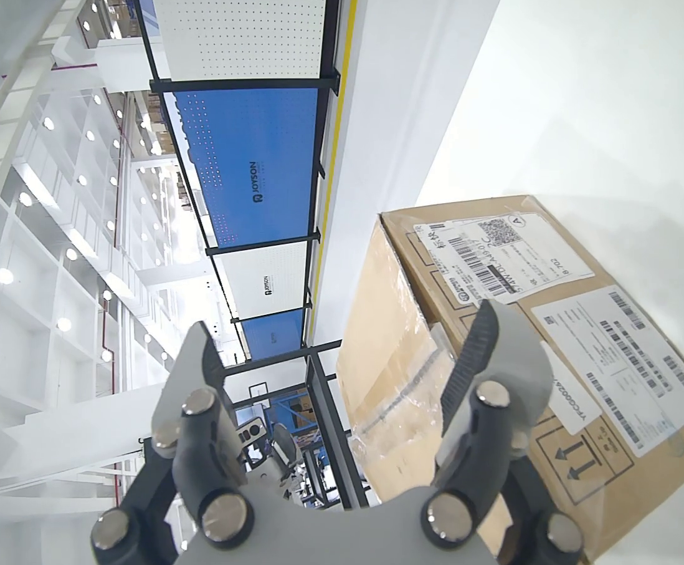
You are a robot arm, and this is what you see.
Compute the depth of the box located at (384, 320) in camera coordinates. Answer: 10.1 inches.
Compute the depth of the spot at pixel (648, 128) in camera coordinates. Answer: 7.3 inches.
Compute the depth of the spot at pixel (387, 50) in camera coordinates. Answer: 60.4 inches.
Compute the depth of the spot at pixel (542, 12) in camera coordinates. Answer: 9.2 inches.
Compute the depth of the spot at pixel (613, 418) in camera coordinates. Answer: 6.1 inches.
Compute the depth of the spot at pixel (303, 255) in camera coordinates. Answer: 124.4 inches.
